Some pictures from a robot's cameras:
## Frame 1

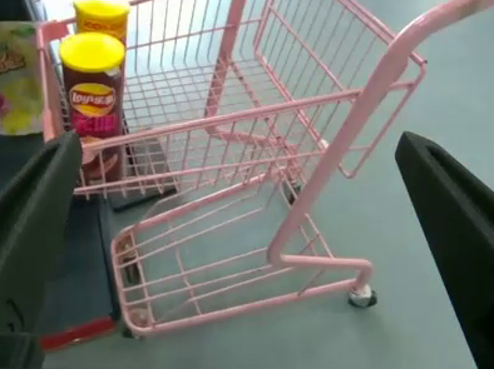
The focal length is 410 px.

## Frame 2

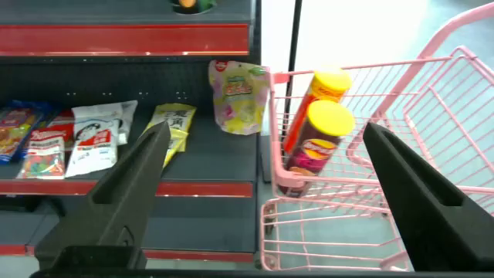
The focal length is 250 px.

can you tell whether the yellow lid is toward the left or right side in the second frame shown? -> Right.
